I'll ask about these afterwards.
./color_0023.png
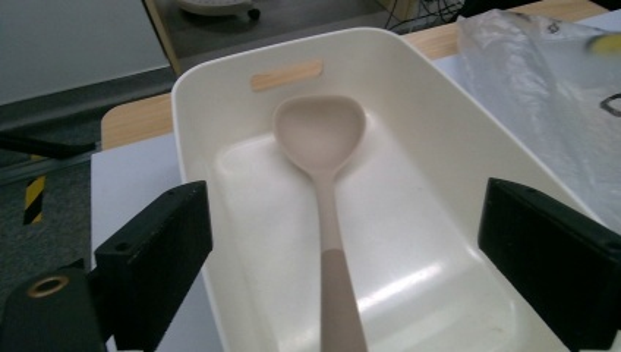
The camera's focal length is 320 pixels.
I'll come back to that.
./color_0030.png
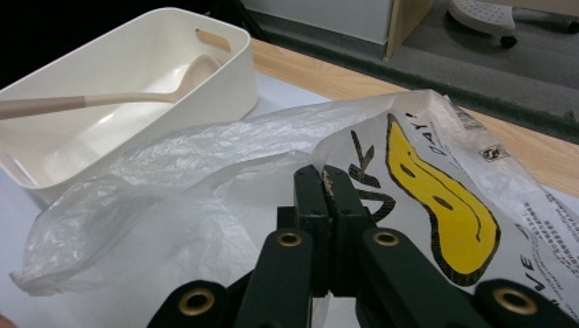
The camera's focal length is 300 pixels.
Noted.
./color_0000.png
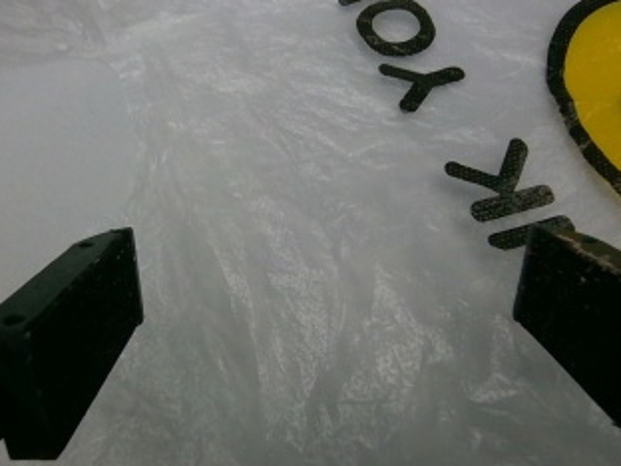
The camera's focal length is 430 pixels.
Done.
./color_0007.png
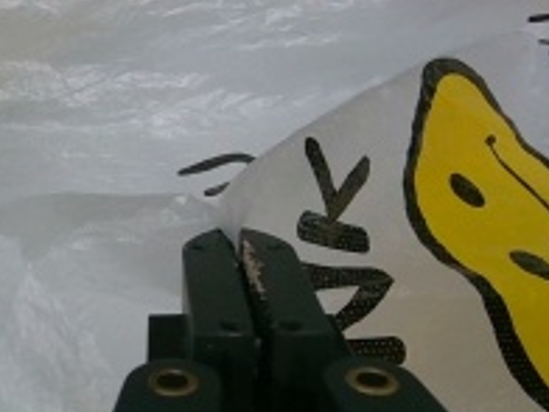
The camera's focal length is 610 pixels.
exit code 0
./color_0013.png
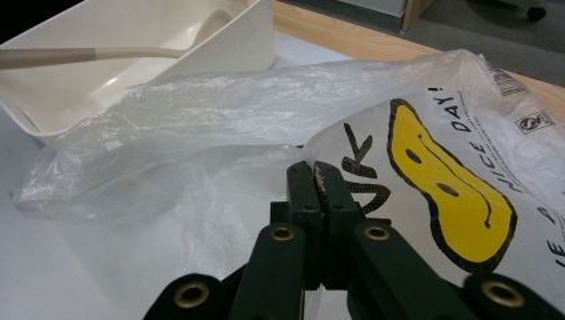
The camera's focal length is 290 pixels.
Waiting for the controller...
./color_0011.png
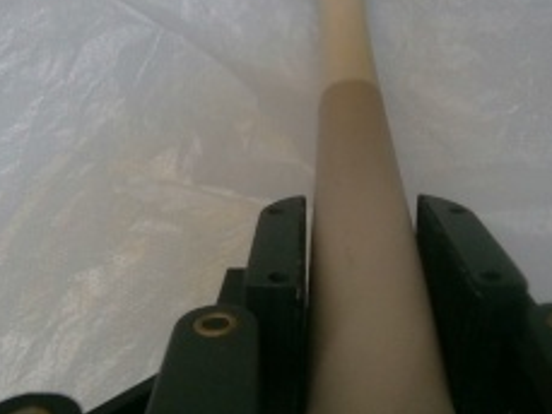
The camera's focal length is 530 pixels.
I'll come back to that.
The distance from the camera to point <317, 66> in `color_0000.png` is 16 centimetres.
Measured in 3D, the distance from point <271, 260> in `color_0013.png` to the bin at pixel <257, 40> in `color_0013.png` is 30 centimetres.
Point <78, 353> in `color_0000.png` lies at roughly 7 centimetres from the camera.
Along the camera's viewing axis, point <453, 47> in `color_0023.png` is 46 centimetres out.
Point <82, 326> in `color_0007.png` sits 22 centimetres from the camera.
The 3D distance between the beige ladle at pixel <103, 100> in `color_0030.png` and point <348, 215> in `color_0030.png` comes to 38 centimetres.
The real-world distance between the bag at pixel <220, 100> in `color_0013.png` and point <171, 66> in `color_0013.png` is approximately 7 centimetres.
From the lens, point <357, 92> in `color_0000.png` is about 16 centimetres away.
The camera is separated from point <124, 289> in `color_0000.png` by 9 centimetres.
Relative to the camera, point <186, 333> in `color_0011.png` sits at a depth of 7 centimetres.
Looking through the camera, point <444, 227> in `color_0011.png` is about 9 centimetres away.
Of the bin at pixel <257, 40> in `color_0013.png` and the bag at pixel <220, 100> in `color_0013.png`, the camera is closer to the bag.
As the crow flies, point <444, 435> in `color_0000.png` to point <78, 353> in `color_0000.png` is 9 centimetres.
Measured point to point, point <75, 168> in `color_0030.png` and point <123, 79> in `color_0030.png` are 14 centimetres apart.
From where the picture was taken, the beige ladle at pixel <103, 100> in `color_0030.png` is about 35 centimetres away.
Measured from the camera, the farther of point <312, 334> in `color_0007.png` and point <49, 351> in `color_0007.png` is point <49, 351> in `color_0007.png`.
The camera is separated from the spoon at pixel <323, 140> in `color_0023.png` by 31 centimetres.
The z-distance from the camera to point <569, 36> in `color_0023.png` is 40 centimetres.
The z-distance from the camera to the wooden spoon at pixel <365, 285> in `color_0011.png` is 8 centimetres.
